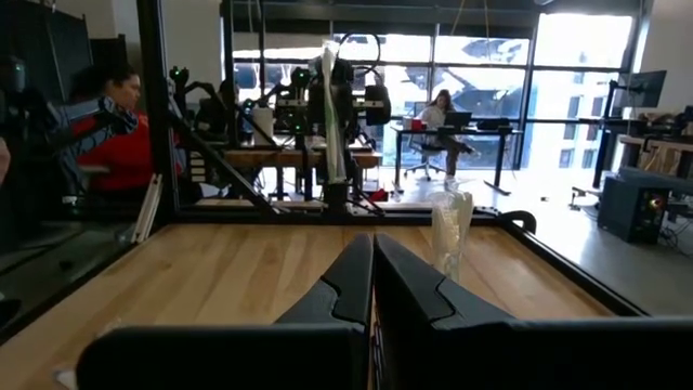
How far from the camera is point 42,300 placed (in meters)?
0.450

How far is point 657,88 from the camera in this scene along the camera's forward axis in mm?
3330

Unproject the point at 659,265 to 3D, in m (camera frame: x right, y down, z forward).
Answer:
(2.200, 0.521, 2.424)

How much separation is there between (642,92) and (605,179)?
3.570 feet

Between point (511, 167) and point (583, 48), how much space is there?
1.631 meters

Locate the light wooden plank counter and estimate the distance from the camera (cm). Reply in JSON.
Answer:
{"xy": [217, 270], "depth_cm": 54.9}

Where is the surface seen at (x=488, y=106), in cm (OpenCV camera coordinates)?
(183.6, -108.7, 447.8)

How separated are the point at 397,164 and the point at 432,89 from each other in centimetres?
108.8

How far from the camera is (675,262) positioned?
2485 mm

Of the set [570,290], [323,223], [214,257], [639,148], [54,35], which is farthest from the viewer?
[639,148]

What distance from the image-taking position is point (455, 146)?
4.231 metres

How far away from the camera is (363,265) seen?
80mm

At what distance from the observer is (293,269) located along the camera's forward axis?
1.833 feet

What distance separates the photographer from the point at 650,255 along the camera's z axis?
2.597 meters

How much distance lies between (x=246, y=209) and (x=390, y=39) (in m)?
4.129

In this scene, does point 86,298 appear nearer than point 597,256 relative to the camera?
Yes

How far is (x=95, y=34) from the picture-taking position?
324.4 cm

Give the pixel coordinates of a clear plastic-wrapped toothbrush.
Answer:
[449, 234]

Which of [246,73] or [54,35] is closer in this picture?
[54,35]
